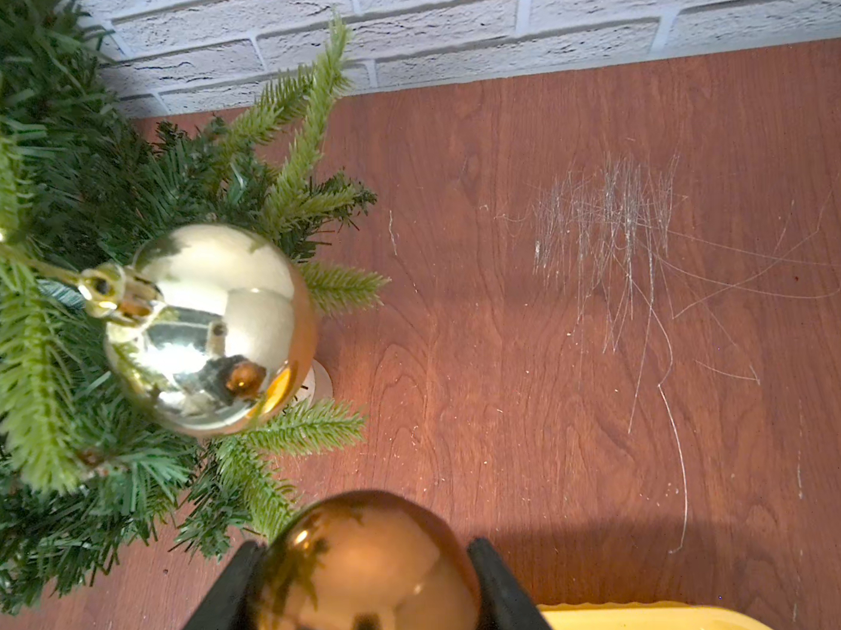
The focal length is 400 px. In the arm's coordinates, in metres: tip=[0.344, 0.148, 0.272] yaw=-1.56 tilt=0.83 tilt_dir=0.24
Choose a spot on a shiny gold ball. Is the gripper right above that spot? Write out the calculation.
Shiny gold ball: at (405, 584)
Where the gripper would land: (371, 564)
Gap right in the picture ≈ 0.014 m
Gap up in the picture ≈ 0.003 m
Picture right, in the arm's axes = (cos(yaw), sin(yaw)) = (cos(-1.56), sin(-1.56)) = (0.011, -1.000)
Picture up, in the arm's axes = (-sin(yaw), cos(yaw)) = (1.000, 0.011)
Move = gap right * picture right + gap up * picture up = 0.014 * (0.011, -1.000) + 0.003 * (1.000, 0.011) = (0.003, -0.014) m
New position = tip + move = (0.344, 0.148) + (0.003, -0.014) = (0.347, 0.134) m
Distance to move = sqrt(0.003^2 + (-0.014)^2) = 0.014 m
Lined up (within 0.02 m)? 0.014 < 0.02, so yes
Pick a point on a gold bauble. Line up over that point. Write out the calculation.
Gold bauble: at (210, 330)
Where the gripper would land: (371, 564)
Gap right in the picture ≈ -0.034 m
Gap up in the picture ≈ 0.049 m
Picture right, in the arm's axes = (cos(yaw), sin(yaw)) = (cos(-1.56), sin(-1.56)) = (0.011, -1.000)
Picture up, in the arm's axes = (-sin(yaw), cos(yaw)) = (1.000, 0.011)
Move = gap right * picture right + gap up * picture up = -0.034 * (0.011, -1.000) + 0.049 * (1.000, 0.011) = (0.049, 0.035) m
New position = tip + move = (0.344, 0.148) + (0.049, 0.035) = (0.393, 0.183) m
Distance to move = sqrt(0.049^2 + 0.035^2) = 0.060 m
Lined up to begin with (within 0.02 m)? 0.060 >= 0.02, so no
